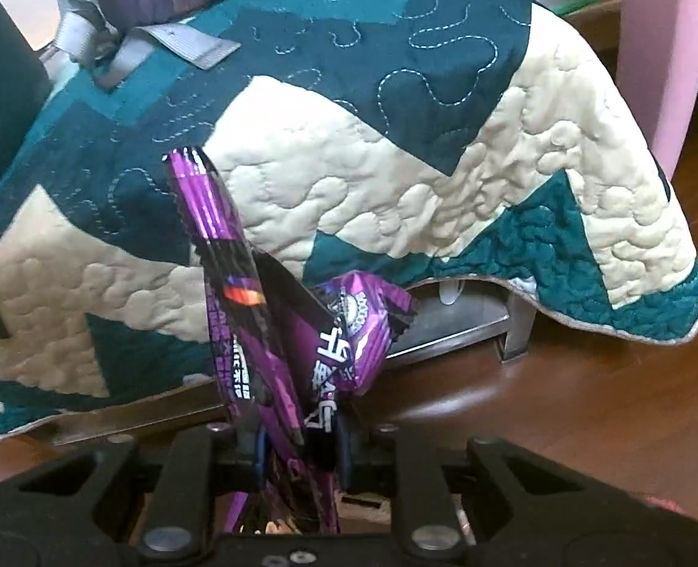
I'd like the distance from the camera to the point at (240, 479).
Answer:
About 8.8 centimeters.
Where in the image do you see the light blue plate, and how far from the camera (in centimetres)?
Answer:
I can't answer that: there isn't a light blue plate in the photo.
